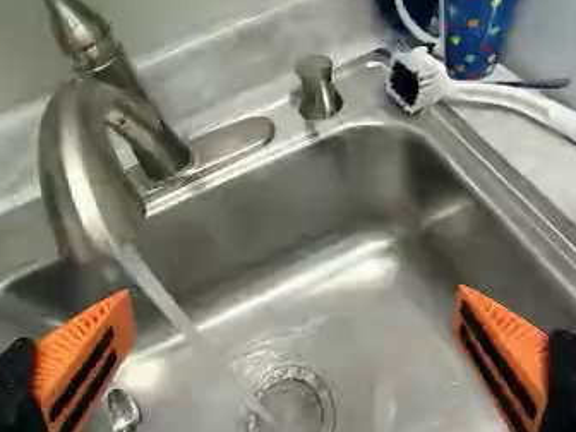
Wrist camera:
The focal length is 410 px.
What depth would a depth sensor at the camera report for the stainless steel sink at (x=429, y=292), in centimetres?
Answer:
around 54.0cm
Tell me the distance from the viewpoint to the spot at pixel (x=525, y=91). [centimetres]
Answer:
around 41.0cm
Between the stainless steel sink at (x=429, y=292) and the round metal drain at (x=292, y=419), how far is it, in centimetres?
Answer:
around 23.7cm
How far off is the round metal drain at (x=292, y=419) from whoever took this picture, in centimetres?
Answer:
around 51.4cm
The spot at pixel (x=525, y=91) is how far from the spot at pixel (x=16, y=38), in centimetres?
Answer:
around 52.4cm
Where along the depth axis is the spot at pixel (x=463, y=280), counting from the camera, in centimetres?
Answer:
around 48.7cm
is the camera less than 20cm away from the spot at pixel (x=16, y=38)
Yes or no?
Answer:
no
